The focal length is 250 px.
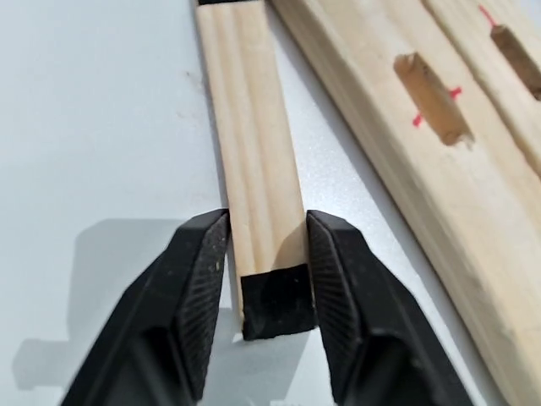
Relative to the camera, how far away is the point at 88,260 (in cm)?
10.0

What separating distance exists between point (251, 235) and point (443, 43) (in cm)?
13.1

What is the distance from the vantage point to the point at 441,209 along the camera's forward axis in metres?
0.10

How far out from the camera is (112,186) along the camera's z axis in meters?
0.11

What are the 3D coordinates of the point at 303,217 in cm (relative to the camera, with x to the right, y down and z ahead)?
(1.3, 0.3, 9.9)

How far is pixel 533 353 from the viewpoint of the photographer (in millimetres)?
88

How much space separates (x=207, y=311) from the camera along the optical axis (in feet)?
0.24

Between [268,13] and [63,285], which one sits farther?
[268,13]

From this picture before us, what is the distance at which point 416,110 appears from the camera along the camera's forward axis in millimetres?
110

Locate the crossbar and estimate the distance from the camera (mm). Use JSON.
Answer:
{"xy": [254, 160], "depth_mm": 102}

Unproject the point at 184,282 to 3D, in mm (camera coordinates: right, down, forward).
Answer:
(-20, 17, 61)

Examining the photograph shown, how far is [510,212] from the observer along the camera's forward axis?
0.344ft

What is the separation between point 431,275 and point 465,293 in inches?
0.57

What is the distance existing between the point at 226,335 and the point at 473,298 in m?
0.10

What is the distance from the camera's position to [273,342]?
3.94 inches

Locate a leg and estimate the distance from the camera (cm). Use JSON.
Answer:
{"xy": [405, 135], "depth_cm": 10.5}

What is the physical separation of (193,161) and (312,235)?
0.198ft

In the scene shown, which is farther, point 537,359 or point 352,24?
point 352,24
